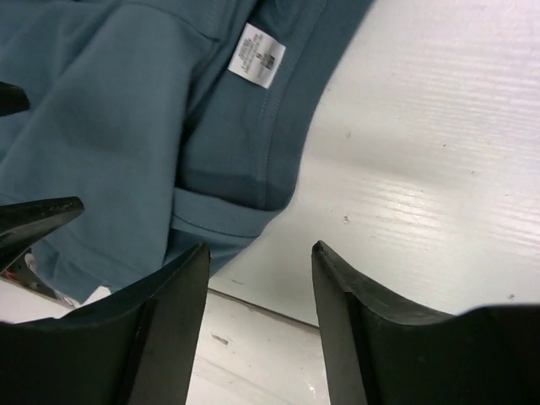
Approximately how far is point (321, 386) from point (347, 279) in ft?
0.762

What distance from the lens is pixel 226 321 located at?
0.300 meters

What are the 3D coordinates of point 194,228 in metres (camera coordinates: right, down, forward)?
(-0.052, 0.016, 0.225)

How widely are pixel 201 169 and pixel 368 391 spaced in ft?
0.583

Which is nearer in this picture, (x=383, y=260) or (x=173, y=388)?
(x=173, y=388)

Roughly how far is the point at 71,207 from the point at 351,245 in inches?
6.51

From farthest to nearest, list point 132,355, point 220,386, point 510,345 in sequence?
1. point 220,386
2. point 132,355
3. point 510,345

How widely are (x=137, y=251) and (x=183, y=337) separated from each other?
0.157 metres

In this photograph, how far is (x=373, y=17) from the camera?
17.1cm

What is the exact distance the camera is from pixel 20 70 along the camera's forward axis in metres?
0.228

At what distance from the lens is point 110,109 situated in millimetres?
210

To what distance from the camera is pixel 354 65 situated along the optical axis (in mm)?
183

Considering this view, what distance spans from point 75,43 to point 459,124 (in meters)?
0.237

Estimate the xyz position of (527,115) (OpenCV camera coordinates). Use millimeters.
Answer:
(126, -44, 161)

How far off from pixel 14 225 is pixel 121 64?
0.120 metres

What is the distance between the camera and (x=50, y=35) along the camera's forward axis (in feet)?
0.712

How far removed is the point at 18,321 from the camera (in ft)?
1.589

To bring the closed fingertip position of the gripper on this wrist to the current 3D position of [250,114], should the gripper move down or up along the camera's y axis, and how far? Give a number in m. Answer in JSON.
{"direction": "up", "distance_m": 0.074}

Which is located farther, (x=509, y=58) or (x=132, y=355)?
(x=509, y=58)

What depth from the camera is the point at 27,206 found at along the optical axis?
13.5cm

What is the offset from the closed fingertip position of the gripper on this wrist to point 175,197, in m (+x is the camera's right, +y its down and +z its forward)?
(-0.058, -0.024, 0.070)

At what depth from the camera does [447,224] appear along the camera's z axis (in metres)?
0.195

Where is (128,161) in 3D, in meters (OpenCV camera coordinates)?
(-0.094, -0.029, 0.218)

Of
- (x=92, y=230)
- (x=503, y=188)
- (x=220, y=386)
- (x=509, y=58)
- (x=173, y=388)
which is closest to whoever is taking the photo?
(x=173, y=388)

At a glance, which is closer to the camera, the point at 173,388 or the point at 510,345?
the point at 510,345

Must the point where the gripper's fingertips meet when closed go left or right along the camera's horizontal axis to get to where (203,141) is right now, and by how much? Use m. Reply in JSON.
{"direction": "left", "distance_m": 0.038}

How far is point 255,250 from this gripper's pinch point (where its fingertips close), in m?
0.110
